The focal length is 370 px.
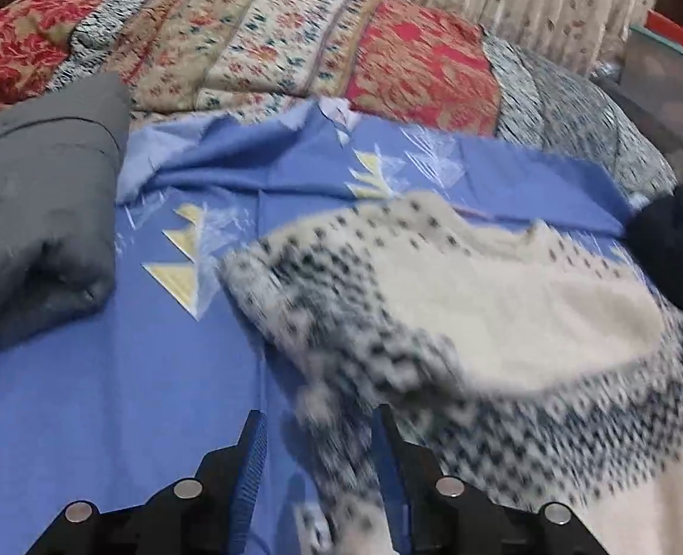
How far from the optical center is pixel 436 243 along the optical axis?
0.337m

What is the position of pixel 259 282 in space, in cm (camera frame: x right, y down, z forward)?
(-5.4, 0.3, 24.0)

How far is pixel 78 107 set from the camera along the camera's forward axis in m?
0.280

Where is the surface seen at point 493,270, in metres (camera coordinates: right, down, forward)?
(0.130, -0.009, 0.298)

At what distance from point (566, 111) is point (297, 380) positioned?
65.0 cm

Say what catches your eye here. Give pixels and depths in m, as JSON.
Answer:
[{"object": "folded grey garment", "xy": [10, 232], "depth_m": 0.175}, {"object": "patterned quilt", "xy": [285, 58], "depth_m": 0.449}, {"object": "blue bedsheet", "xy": [63, 399], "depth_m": 0.186}]

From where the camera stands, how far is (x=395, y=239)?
328 millimetres

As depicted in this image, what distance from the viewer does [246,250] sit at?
0.869 ft

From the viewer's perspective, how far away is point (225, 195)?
14.35 inches

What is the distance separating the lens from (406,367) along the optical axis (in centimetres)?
17.5

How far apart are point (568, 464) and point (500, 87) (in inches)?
21.75

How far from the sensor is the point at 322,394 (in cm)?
18.3

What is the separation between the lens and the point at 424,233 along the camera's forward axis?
339 millimetres

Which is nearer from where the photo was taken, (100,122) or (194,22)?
(100,122)

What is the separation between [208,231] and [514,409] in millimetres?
285

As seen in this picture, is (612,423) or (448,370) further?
(612,423)

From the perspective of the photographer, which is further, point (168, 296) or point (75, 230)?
point (168, 296)

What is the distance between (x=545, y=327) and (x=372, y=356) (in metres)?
0.165
